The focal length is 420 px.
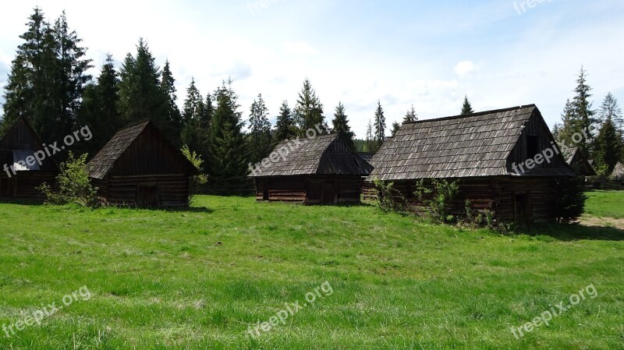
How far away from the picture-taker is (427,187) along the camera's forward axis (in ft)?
68.1

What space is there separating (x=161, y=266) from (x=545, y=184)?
18.5 meters

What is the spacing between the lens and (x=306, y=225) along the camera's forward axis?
1722cm

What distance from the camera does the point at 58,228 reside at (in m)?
15.9

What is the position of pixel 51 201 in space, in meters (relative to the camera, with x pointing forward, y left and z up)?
(28.56, 17.89, -1.82)

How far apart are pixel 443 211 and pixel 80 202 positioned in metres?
20.4

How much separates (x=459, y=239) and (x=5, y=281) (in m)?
14.2

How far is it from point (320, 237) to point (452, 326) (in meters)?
10.1

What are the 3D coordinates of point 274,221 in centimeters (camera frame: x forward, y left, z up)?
(1839, 167, -207)

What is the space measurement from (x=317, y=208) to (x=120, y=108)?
30815mm

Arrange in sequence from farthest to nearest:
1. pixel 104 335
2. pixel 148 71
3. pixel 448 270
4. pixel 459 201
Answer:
pixel 148 71
pixel 459 201
pixel 448 270
pixel 104 335

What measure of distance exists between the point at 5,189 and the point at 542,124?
35.8 metres

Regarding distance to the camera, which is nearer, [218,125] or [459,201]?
[459,201]

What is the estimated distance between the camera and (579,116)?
192ft

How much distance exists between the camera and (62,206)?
24.0 meters

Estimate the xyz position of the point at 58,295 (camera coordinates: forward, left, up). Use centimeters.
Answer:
(667, 407, -194)

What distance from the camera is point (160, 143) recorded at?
24.6 m

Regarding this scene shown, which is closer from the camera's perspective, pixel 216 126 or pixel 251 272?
pixel 251 272

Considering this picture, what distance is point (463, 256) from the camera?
1295 cm

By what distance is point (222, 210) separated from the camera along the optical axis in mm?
23422

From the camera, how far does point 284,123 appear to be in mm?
59031

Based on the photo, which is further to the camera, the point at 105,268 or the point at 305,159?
the point at 305,159

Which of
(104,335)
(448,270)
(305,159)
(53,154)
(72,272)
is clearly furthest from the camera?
(53,154)
